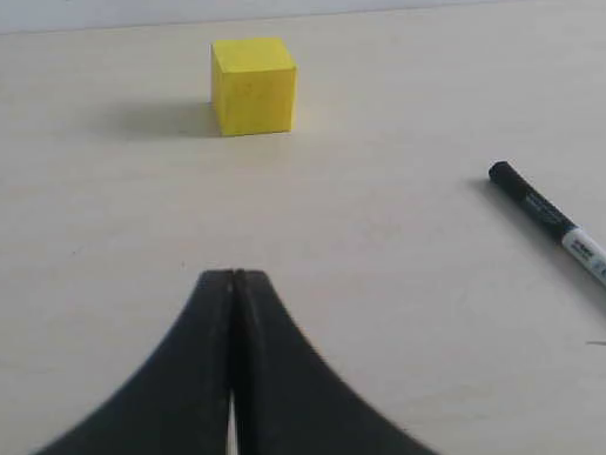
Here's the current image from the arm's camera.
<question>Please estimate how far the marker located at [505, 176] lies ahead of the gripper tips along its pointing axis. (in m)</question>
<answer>0.282m</answer>
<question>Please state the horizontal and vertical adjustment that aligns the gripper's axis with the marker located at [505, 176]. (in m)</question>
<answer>Right by 0.192m / down by 0.085m</answer>
